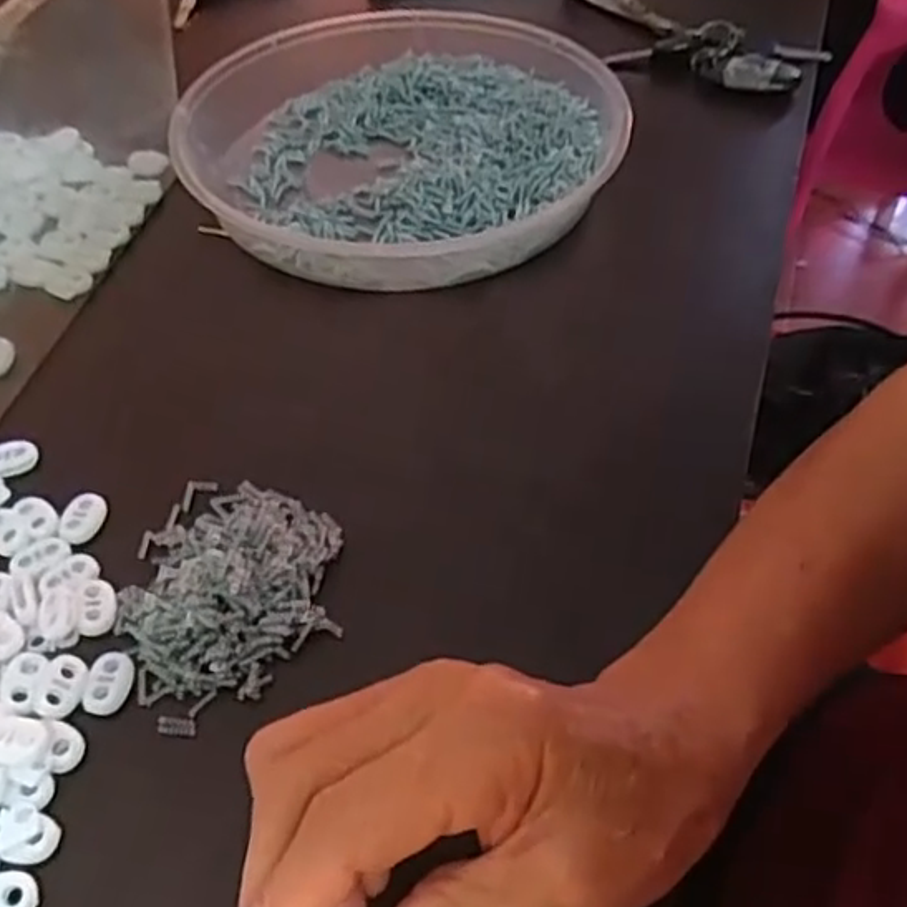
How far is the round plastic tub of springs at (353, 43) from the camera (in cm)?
52.1
